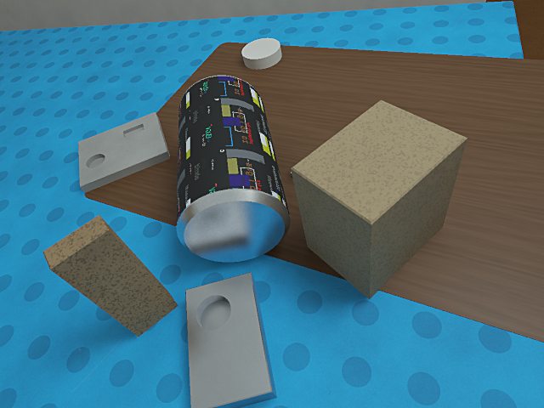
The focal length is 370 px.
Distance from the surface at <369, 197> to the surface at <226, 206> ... 7 cm
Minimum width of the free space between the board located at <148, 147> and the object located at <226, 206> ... 3 cm
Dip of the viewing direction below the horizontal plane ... 49°
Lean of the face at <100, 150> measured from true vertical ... 88°
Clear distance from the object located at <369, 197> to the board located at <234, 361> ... 4 cm
